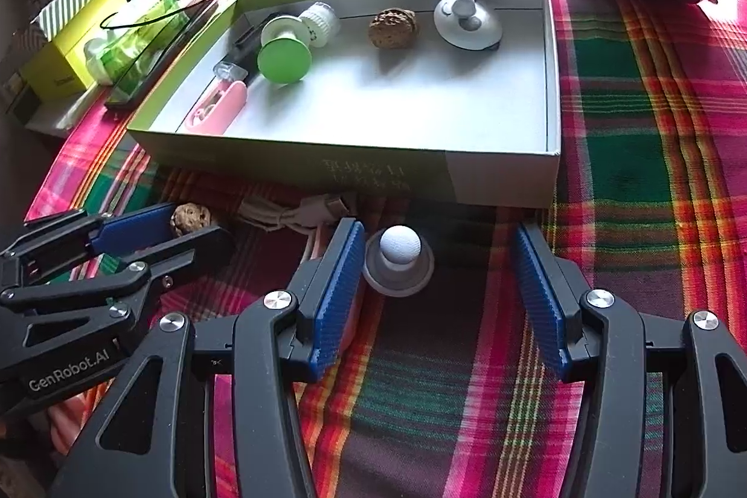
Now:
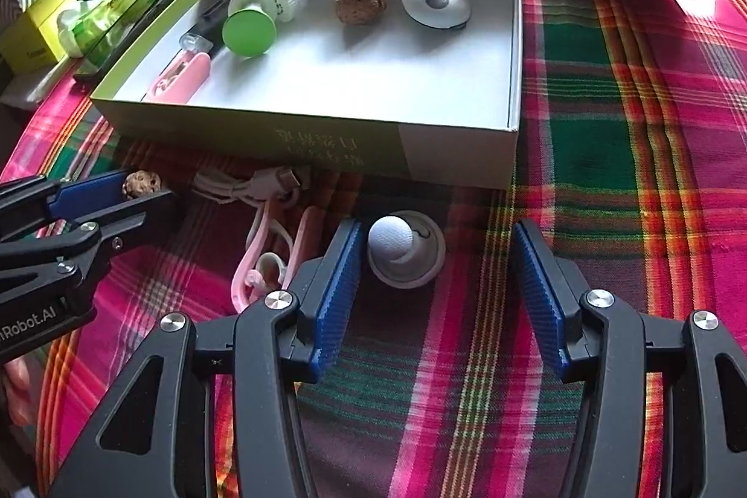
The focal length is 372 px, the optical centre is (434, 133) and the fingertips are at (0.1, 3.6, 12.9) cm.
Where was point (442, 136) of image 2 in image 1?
[487, 162]
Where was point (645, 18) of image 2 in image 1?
[672, 27]
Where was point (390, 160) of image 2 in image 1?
[437, 186]
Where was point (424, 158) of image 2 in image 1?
[469, 183]
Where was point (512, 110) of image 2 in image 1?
[552, 132]
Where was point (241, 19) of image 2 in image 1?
[276, 48]
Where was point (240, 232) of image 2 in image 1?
[291, 260]
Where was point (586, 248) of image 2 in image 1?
[625, 261]
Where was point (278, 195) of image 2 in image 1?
[327, 222]
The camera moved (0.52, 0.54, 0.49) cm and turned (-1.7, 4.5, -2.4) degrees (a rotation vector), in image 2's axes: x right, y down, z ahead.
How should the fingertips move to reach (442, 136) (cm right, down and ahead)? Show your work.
Same point in image 1: (487, 162)
Lens distortion: small
Without the rotation = (487, 162) rotated by (1.7, -4.5, 2.4) degrees = (456, 152)
Shift in y = 152 - 136 = 16 px
Pixels from centre = 152 - 133 = 19 px
Depth = (focal length · move down - pixels from centre · move ahead) / shift = (372 · 0.54 - 19 · 0.49) / 16 = (200.88 - 9.31) / 16 = 191.57 / 16 = 12.0 cm
Right of the camera = (x - centre x) · depth / focal length = (442 - 434) · 12.0 / 372 = 0.3 cm
Down from the camera = (y - centre y) · depth / focal length = (136 - 133) · 12.0 / 372 = 0.1 cm
From the fingertips = (right, down, depth) - fingertips = (0.3, 0.1, 12.0) - (0.1, 3.6, 12.9) = (0.2, -3.5, -0.9) cm
Would the fingertips close on that exact spot? no
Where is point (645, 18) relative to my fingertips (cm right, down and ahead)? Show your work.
Same point in image 1: (672, 27)
Lens distortion: too large to triangulate
Estimated depth ≈ 20.4 cm
Right of the camera ≈ 13.6 cm
Down from the camera ≈ -7.4 cm
From the fingertips = (right, down, depth) - fingertips = (13.6, -7.4, 20.4) - (0.1, 3.6, 12.9) = (13.5, -11.0, 7.5) cm
Would the fingertips close on that exact spot? no
